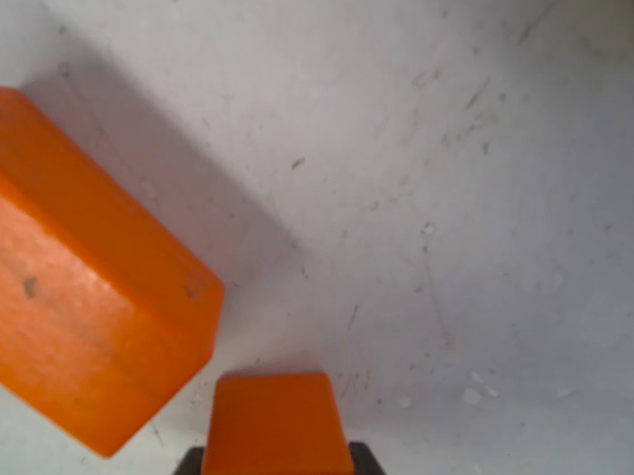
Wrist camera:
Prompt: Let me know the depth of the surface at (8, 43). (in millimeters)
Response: That's 71 mm.

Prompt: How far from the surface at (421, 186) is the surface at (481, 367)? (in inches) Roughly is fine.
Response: About 2 in.

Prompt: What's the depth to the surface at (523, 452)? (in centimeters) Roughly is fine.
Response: Estimated at 12 cm.

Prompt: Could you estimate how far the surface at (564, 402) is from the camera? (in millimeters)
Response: Looks like 116 mm.

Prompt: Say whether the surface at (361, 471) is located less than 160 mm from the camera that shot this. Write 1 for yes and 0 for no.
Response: 1

